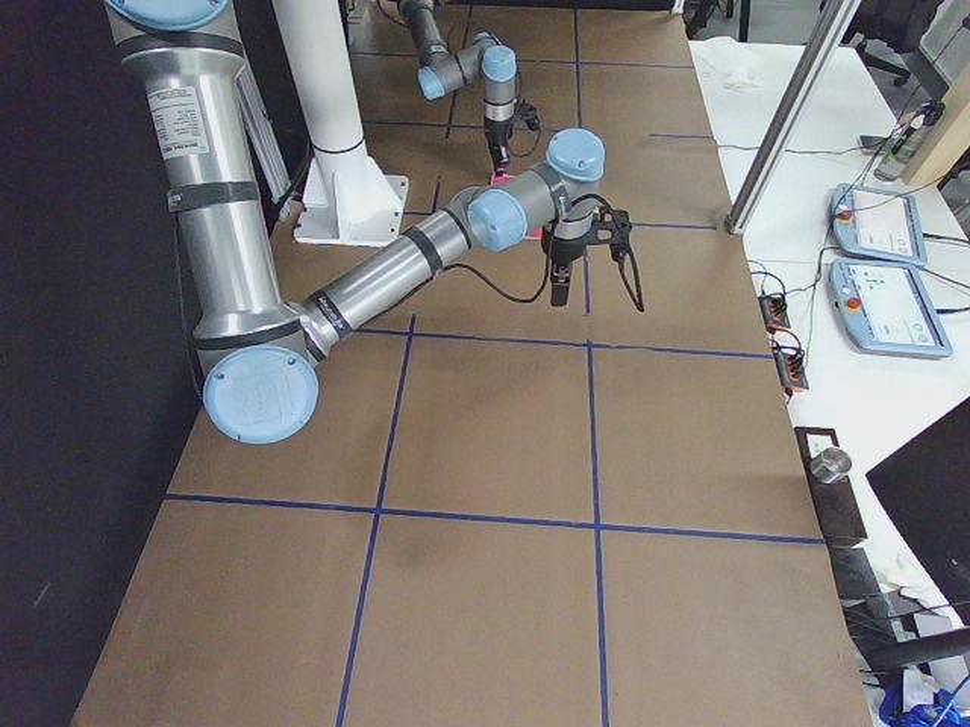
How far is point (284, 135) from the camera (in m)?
1.30
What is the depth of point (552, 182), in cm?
72.8
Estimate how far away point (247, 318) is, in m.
0.60
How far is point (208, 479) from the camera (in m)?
1.06
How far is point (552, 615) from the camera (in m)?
0.92
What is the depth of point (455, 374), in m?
1.19
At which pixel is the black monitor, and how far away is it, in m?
(923, 485), 0.887 m
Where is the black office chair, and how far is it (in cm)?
(898, 24), 299.8 cm
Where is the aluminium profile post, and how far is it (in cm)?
(814, 68), 108.0 cm
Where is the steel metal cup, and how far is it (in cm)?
(832, 465), 108.6 cm
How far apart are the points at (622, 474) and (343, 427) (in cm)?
55.3
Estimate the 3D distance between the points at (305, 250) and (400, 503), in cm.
71.3
